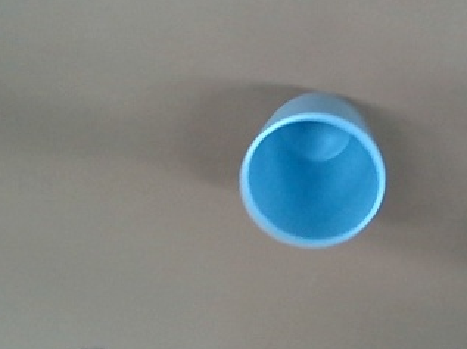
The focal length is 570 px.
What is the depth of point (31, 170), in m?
0.431
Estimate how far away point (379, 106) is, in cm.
40.4
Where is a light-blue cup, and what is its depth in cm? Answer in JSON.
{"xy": [314, 177], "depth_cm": 40.1}
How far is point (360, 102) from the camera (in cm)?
40.4
